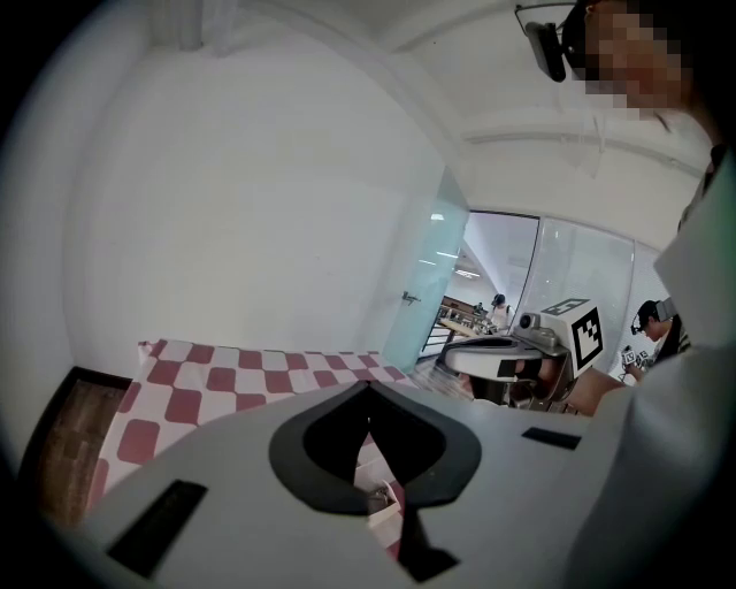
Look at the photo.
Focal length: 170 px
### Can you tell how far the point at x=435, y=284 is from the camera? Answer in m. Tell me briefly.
The point at x=435, y=284 is at a depth of 1.94 m.

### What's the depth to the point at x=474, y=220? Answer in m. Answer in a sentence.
The point at x=474, y=220 has a depth from the camera of 2.24 m.

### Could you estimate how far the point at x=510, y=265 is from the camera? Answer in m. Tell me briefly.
The camera depth at the point at x=510, y=265 is 2.28 m.

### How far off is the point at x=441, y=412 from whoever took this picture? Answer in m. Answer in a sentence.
The distance from the camera to the point at x=441, y=412 is 0.06 m.

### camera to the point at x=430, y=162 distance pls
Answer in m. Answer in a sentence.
The camera sees the point at x=430, y=162 at a depth of 1.39 m.

